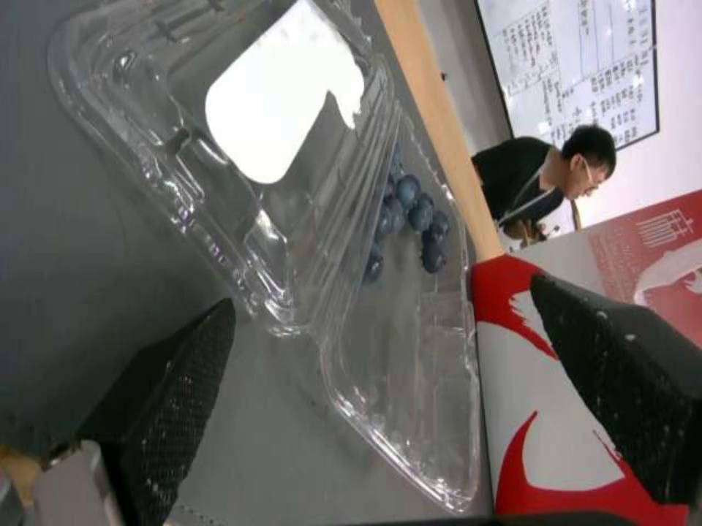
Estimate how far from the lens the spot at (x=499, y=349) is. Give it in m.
0.404
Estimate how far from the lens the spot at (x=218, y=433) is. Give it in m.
0.113
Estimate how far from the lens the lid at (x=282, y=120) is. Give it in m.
0.144
